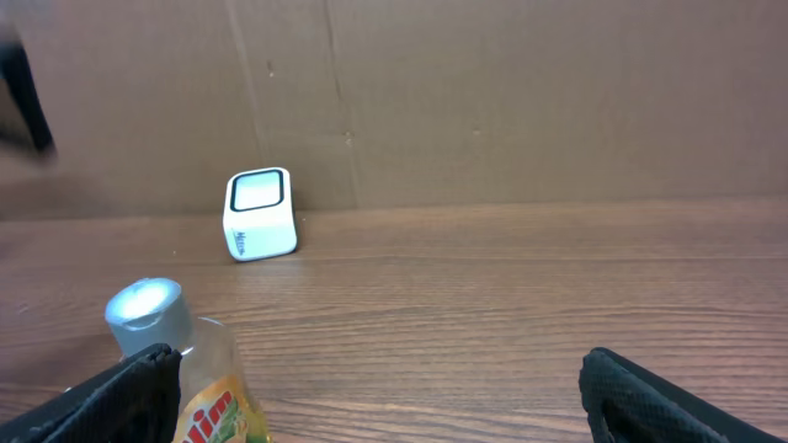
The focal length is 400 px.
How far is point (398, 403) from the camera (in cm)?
30.5
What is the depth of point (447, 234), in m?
0.54
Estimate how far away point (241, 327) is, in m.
0.41
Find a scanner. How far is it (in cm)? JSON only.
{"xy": [261, 212], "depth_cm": 52.2}
